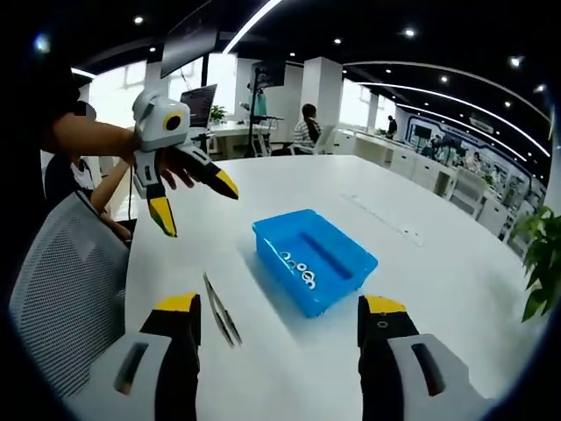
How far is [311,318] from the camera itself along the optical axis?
208 millimetres

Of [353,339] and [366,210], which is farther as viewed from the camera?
[366,210]

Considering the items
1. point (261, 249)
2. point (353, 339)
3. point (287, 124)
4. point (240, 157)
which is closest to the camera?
point (353, 339)

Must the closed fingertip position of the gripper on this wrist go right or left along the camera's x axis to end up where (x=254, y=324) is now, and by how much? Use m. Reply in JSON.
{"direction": "left", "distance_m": 0.037}

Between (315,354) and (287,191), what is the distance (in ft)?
1.424

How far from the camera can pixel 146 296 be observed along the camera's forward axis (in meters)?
0.195

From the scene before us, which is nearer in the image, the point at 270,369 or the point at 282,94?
the point at 270,369

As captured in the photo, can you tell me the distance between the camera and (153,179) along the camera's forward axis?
185mm

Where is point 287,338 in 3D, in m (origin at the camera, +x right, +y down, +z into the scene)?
(0.007, 0.147, 0.182)

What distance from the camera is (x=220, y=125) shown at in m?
2.305

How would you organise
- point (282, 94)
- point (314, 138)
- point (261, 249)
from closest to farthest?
1. point (261, 249)
2. point (314, 138)
3. point (282, 94)

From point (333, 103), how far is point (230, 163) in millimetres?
4097

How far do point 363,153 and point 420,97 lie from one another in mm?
3797

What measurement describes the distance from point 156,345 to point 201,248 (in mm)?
244

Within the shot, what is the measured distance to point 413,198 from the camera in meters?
0.610

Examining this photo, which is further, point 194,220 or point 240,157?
point 240,157

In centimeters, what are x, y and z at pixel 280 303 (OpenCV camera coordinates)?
(-0.2, 11.9, 22.6)

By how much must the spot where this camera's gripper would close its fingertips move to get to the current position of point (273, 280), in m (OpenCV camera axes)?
(-0.017, 0.036, 0.135)

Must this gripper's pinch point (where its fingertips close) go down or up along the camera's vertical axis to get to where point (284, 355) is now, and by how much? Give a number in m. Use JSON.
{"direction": "down", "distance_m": 0.096}

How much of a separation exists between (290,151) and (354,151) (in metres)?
1.314

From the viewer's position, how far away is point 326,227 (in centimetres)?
31.3

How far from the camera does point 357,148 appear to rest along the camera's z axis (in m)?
2.858

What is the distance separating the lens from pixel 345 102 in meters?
4.282

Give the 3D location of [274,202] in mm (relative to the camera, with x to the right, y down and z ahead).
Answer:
(-19, -30, 473)

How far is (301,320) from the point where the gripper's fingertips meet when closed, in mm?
110

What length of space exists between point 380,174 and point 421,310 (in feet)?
2.610

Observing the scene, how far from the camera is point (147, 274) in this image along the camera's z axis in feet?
0.747
